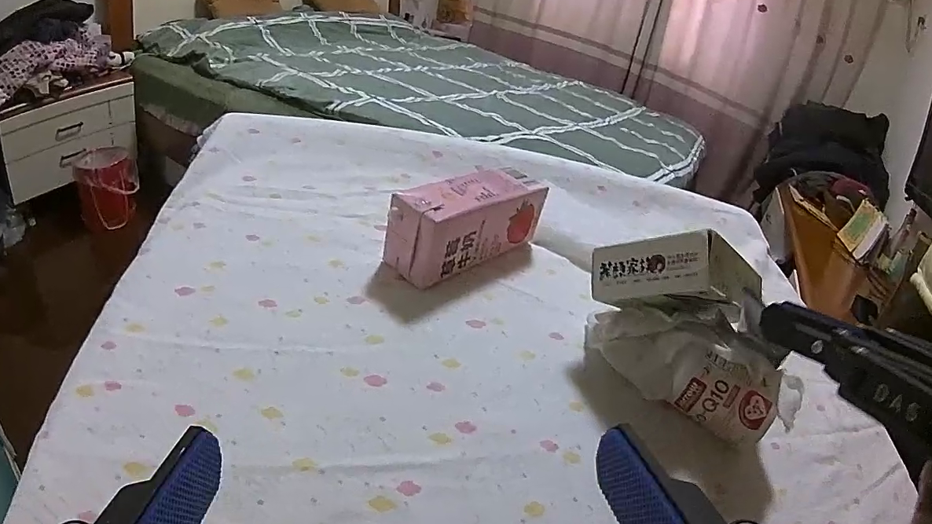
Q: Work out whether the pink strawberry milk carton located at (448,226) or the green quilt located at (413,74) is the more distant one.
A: The green quilt is further away.
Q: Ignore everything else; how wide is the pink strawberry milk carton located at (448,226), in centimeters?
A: Roughly 5.8 cm.
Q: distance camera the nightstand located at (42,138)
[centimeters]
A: That's 132.7 cm.
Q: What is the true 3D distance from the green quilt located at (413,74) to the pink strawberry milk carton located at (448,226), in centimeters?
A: About 157.3 cm apart.
